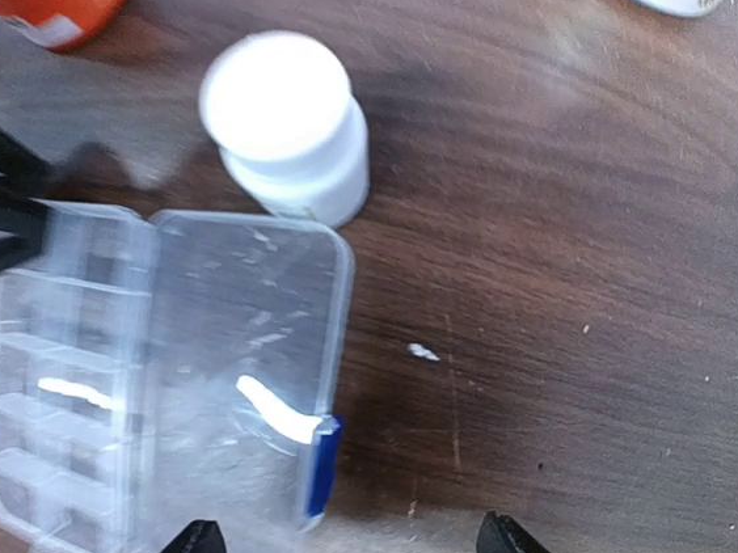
Is it untrue that the orange bottle located at (58,21) is not left of the small white bottle located at (279,109)? Format: JSON -> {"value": "yes"}
If the orange bottle located at (58,21) is struck on the side facing toward the small white bottle located at (279,109), which way does it get knocked from the camera's view, left or right? Format: JSON -> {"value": "left"}
First claim: the small white bottle located at (279,109) is nearer the camera than the orange bottle located at (58,21). Second claim: the orange bottle located at (58,21) is nearer the camera than the small white bottle located at (279,109). Which is true, the first claim or the second claim? Format: JSON -> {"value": "the first claim"}
Were the photo printed and hung upside down on a wall, which of the small white bottle located at (279,109) or the orange bottle located at (58,21) would be seen nearer the floor? Format: JSON -> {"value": "the orange bottle"}
